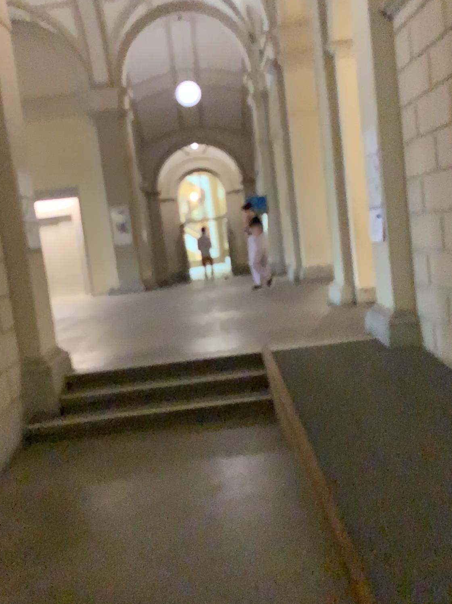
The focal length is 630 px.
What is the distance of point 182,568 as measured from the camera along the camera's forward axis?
9.38 feet

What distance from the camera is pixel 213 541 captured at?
10.1 ft

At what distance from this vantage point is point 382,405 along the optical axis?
4167mm

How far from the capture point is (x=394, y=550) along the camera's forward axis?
262cm

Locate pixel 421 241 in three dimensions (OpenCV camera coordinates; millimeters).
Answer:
(1492, -458, 4850)

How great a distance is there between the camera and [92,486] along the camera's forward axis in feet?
13.0

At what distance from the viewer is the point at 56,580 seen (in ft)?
9.46

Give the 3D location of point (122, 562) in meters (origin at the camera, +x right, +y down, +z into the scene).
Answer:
(-0.49, 1.23, 2.98)

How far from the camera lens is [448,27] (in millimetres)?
3938

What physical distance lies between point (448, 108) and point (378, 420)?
6.72ft

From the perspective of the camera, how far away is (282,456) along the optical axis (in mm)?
4131

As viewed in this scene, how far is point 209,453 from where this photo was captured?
434 cm

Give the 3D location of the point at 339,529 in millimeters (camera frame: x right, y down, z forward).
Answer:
(501, 998, 2785)

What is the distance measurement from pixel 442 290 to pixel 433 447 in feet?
5.01
